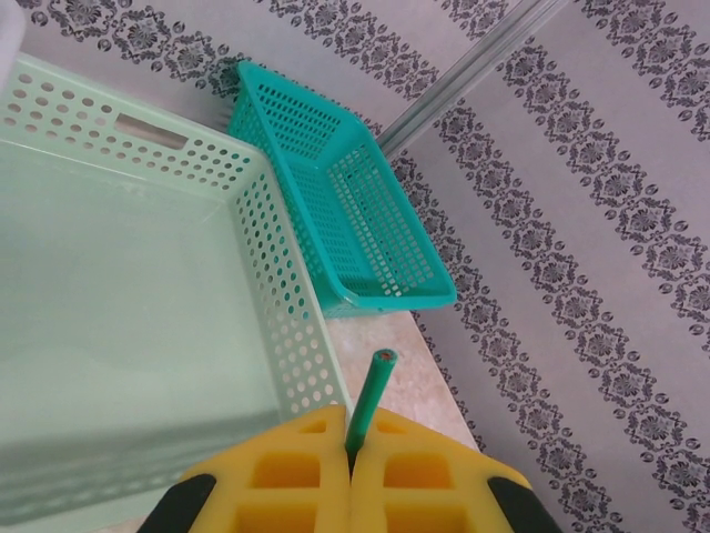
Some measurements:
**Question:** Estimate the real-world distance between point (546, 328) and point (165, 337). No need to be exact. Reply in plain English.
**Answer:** It's about 53 centimetres.

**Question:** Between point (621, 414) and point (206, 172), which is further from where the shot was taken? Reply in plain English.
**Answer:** The farther one is point (621, 414).

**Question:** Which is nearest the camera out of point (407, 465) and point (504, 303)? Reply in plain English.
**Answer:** Point (407, 465).

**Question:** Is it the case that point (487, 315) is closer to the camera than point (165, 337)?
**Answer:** no

